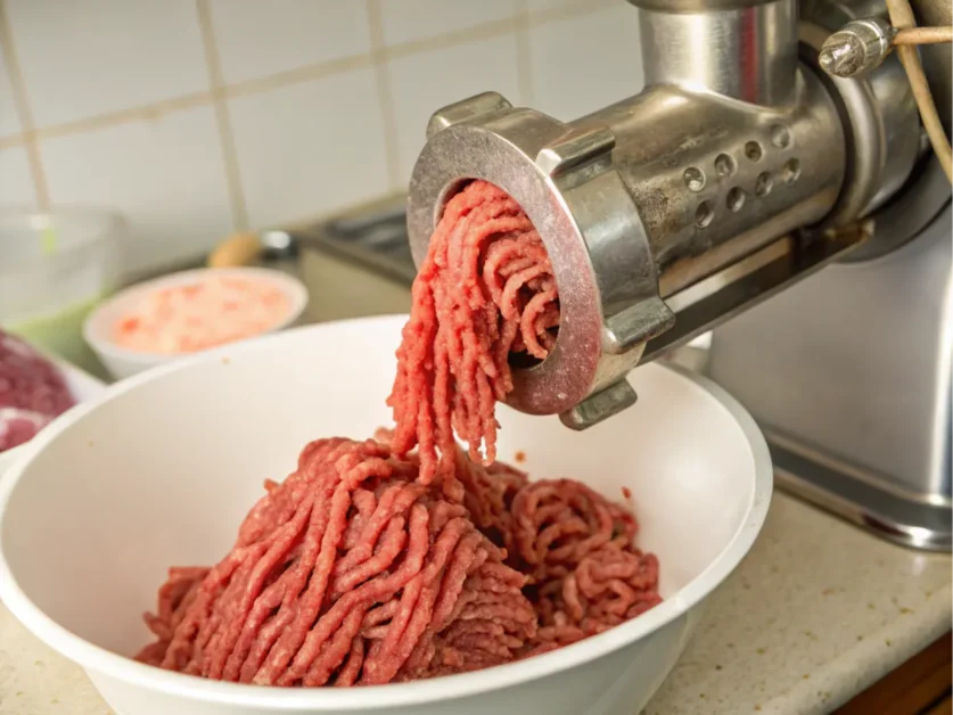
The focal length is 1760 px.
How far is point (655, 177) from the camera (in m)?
0.591
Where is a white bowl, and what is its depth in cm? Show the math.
Location: (140, 290)
Edge pixels: (85, 340), (300, 281)
Size in pixels = sqrt((300 - 85)^2 + (340 - 281)^2) = 223 px
Actual size: about 11.9 cm
Depth = focal length * actual size / size in pixels = 1760 * 11.9 / 223 = 93.9 cm
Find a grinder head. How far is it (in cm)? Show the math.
Location: (567, 236)
Edge pixels: (478, 95), (633, 400)
Size in pixels = sqrt((633 - 478)^2 + (400 - 95)^2) = 342 px
Actual size: about 11.0 cm
Depth = focal length * actual size / size in pixels = 1760 * 11.0 / 342 = 56.6 cm
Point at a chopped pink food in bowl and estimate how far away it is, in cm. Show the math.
Location: (190, 315)
Edge pixels: (85, 338), (304, 288)
Size in pixels = sqrt((304 - 85)^2 + (338 - 288)^2) = 225 px
Actual size: about 12.1 cm
Depth = focal length * actual size / size in pixels = 1760 * 12.1 / 225 = 94.6 cm
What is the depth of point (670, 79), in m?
0.634
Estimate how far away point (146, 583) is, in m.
0.703
